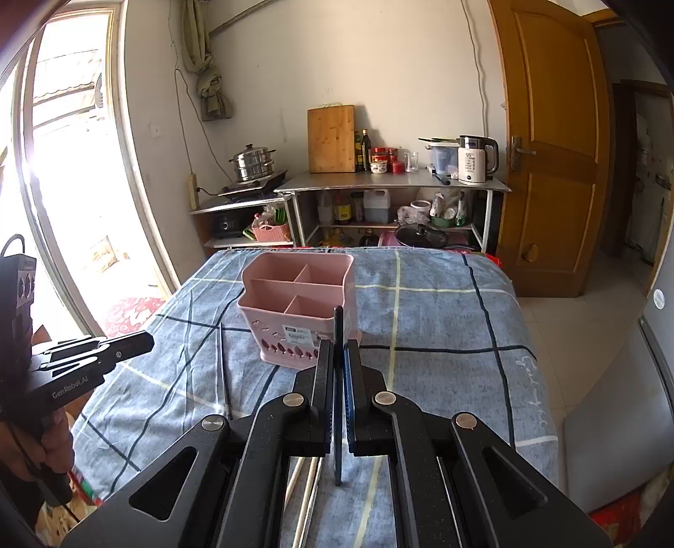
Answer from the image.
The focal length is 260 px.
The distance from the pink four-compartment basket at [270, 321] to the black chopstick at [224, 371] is one hundred thirty-six millimetres.
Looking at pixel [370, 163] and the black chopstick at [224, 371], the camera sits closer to the black chopstick at [224, 371].
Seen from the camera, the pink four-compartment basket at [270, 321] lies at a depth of three hundred twenty-six millimetres.
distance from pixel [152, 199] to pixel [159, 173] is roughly one hundred sixty-seven millimetres
